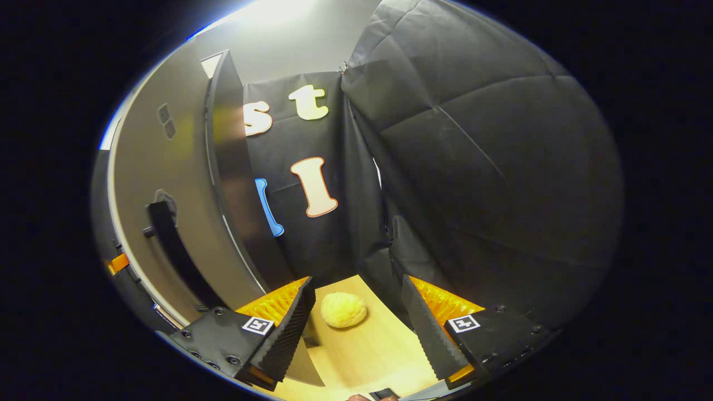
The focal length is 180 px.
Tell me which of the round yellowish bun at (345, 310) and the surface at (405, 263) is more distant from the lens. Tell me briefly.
That's the surface at (405, 263).

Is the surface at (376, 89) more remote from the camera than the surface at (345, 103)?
Nope

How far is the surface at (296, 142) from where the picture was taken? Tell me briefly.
Estimated at 0.751 metres.

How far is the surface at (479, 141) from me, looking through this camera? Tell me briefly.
Around 0.286 metres.

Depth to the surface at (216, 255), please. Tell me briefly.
The surface at (216, 255) sits about 0.230 metres away.

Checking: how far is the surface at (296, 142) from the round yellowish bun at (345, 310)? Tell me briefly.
approx 0.807 metres

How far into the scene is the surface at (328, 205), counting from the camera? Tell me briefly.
The surface at (328, 205) sits about 0.833 metres away.

